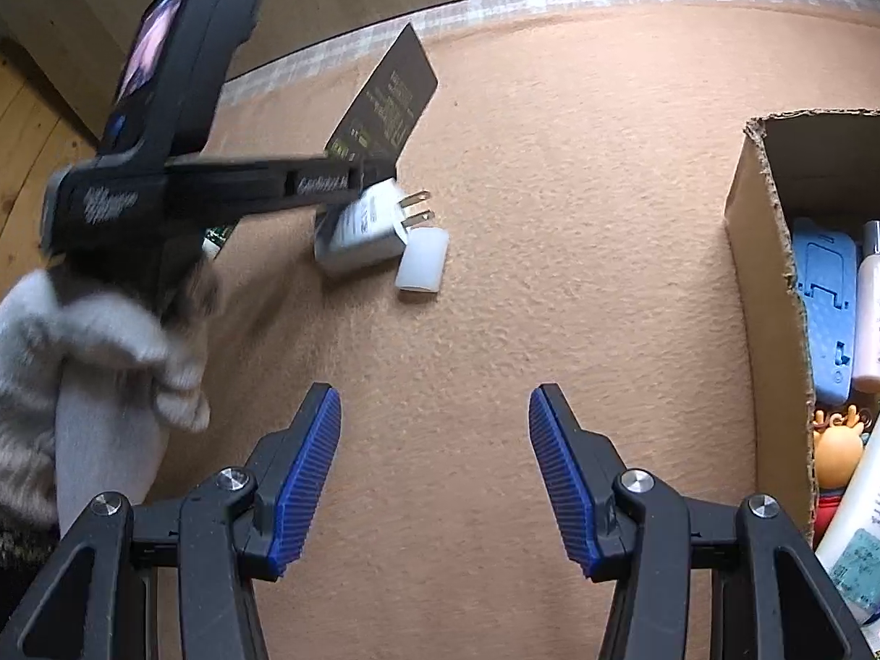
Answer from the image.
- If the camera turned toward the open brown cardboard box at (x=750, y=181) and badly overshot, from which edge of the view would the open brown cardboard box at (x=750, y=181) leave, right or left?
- Left.
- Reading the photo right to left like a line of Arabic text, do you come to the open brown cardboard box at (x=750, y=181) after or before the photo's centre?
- Before.
